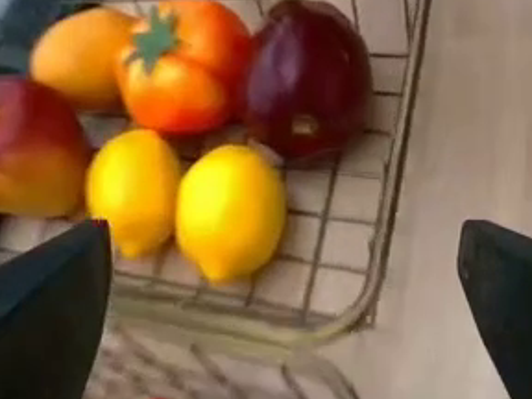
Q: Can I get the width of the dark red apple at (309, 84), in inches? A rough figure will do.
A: 2 in
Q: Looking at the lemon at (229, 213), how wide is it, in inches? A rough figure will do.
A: 2 in
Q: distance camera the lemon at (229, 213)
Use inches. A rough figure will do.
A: 11 in
